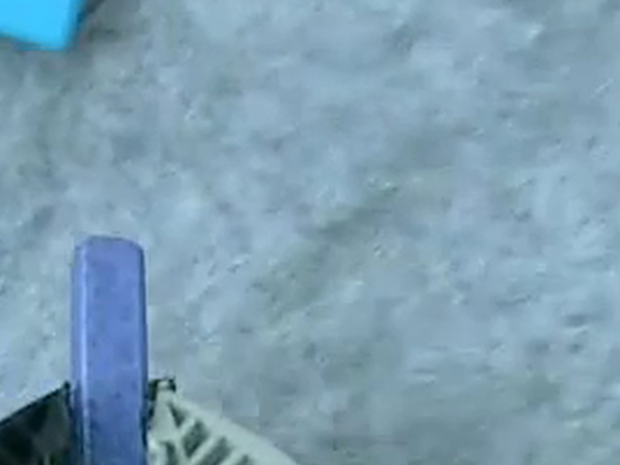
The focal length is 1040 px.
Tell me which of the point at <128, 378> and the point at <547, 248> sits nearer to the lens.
The point at <128, 378>, I think.
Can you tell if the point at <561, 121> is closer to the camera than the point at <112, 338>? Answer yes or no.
no
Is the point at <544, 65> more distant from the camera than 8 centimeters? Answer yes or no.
yes
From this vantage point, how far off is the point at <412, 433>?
Somewhere near 17.2 centimeters.
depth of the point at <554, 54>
Somewhere near 15.0 centimeters.
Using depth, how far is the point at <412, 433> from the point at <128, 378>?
approx 6.3 centimeters
